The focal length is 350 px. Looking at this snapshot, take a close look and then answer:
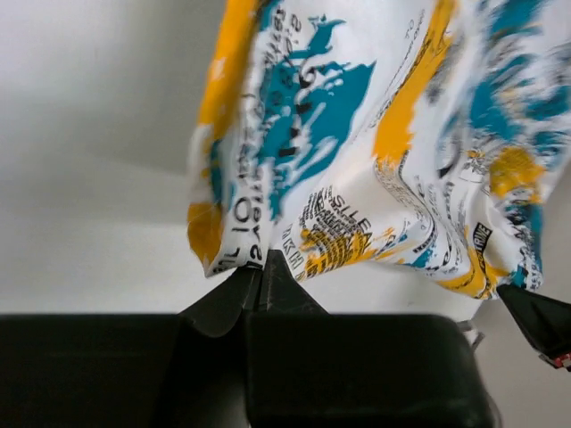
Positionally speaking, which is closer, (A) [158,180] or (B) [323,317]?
(B) [323,317]

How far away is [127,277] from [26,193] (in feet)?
0.323

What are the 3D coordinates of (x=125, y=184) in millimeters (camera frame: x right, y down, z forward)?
(-110, -23, 249)

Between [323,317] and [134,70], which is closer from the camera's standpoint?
[323,317]

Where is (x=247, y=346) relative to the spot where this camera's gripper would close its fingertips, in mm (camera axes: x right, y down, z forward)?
(2, -1, -108)

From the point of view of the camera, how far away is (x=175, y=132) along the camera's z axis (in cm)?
25.0

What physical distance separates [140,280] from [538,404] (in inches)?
33.05

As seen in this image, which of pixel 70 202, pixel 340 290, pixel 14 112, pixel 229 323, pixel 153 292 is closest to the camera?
pixel 229 323

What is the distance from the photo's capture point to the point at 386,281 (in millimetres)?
505

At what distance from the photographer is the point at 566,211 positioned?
692 millimetres

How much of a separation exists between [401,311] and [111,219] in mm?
485

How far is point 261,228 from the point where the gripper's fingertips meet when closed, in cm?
1.8

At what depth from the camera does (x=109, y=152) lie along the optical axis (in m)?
0.234

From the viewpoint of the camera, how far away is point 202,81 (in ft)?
0.798

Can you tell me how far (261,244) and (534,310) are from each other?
41.1 centimetres

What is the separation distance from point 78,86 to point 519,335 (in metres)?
0.899

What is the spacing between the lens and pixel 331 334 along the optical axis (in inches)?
1.28

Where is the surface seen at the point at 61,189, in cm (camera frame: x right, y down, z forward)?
(-14.5, -1.7, 23.0)

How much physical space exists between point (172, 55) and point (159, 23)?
2.0 centimetres

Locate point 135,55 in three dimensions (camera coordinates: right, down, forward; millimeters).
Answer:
(-90, -100, 216)

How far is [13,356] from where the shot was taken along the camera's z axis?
1.23 inches

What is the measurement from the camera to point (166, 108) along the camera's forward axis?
24.0 cm

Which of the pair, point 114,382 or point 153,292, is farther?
point 153,292

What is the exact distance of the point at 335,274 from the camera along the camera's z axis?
1.418ft

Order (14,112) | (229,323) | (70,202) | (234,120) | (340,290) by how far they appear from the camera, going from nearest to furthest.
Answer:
(229,323) → (234,120) → (14,112) → (70,202) → (340,290)

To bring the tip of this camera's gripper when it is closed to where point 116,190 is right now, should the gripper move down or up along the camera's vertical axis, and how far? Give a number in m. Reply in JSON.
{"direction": "up", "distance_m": 0.035}

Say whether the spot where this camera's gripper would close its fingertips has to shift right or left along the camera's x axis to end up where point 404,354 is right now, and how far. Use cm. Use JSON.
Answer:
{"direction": "right", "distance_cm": 1.7}
